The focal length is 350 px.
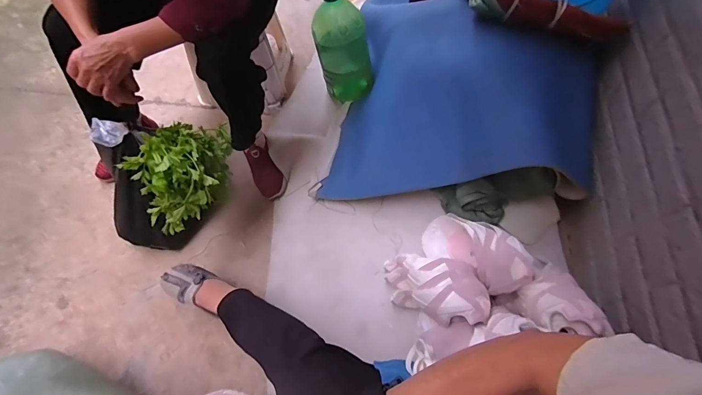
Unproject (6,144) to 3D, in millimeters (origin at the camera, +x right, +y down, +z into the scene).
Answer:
(-1137, -174, 1151)

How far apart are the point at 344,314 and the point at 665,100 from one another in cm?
82.5

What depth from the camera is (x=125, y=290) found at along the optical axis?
88.2cm

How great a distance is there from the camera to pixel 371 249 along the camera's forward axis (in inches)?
36.27

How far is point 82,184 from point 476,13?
121.8 cm

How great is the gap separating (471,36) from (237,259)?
2.744 feet

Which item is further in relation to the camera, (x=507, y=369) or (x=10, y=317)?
(x=10, y=317)

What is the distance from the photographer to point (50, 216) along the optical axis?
0.992 meters

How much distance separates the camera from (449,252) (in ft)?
2.876

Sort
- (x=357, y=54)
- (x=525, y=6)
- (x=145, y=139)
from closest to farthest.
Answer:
(x=145, y=139), (x=525, y=6), (x=357, y=54)

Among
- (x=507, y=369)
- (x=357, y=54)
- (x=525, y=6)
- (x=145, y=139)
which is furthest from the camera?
(x=357, y=54)

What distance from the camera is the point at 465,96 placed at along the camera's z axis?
86.5 cm

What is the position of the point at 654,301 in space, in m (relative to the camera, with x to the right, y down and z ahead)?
(0.559, 0.192, 0.640)

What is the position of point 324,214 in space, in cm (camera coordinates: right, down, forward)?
(-7.3, 4.7, 96.2)

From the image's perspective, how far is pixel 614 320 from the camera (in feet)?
2.386

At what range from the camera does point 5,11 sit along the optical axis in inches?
61.05

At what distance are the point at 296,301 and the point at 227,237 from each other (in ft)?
0.932

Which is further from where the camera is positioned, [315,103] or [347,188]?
[315,103]

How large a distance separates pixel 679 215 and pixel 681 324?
0.613ft

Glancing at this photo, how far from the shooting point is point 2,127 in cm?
119.1

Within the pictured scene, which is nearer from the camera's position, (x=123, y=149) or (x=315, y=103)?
(x=123, y=149)

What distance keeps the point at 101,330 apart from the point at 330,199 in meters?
0.649

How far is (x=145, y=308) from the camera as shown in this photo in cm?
86.5
